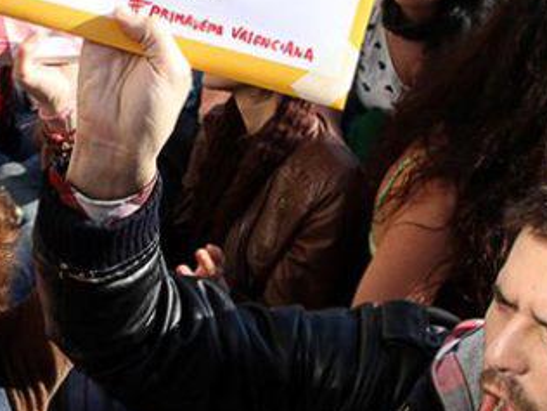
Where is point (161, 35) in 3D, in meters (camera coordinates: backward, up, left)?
(-1.58, 0.20, 0.13)

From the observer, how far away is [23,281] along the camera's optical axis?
3204mm

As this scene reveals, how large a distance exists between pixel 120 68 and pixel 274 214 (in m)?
1.43

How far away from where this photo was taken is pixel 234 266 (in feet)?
9.94

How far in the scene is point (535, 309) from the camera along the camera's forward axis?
1600 millimetres

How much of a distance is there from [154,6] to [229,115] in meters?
1.59

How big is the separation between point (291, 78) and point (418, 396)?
0.41 meters

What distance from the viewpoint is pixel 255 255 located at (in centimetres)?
299

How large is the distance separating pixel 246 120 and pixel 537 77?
855 millimetres

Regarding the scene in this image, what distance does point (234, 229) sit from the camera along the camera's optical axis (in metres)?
3.07

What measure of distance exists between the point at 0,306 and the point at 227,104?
90 cm

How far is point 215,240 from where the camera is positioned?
316cm

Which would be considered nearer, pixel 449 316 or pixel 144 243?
pixel 144 243

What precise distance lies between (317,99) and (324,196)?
1257 millimetres

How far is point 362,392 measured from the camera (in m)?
1.70

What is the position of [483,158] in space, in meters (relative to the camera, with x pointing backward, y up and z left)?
(-2.40, 0.08, -0.36)

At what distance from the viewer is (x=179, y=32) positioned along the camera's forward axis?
5.34 ft

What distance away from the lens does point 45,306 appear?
1.56 metres

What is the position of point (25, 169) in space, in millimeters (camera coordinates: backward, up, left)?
(-4043, 108, 753)
